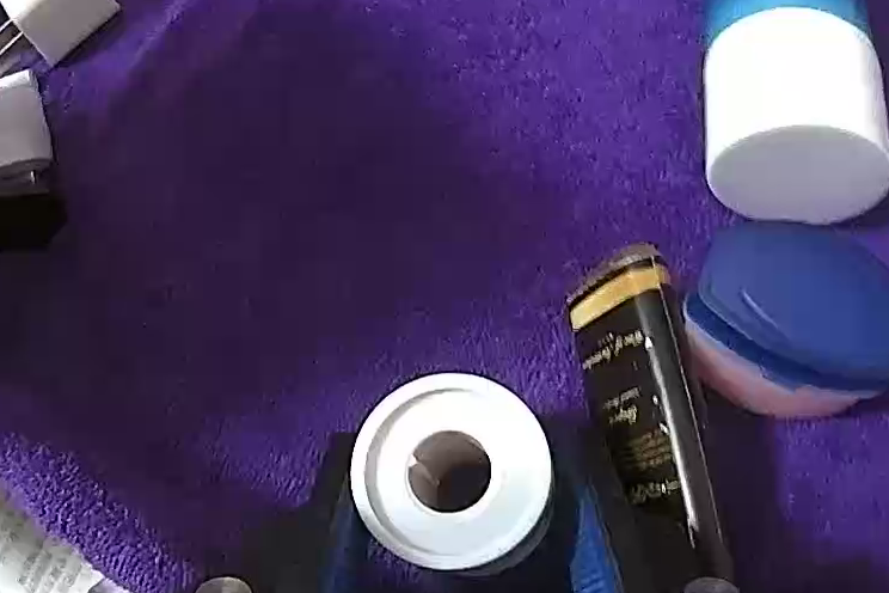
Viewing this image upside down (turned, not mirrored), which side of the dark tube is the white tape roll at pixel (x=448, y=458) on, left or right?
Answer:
right
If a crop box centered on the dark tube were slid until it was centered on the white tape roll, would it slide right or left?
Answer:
left
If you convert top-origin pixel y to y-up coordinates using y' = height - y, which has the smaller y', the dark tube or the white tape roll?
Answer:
the white tape roll
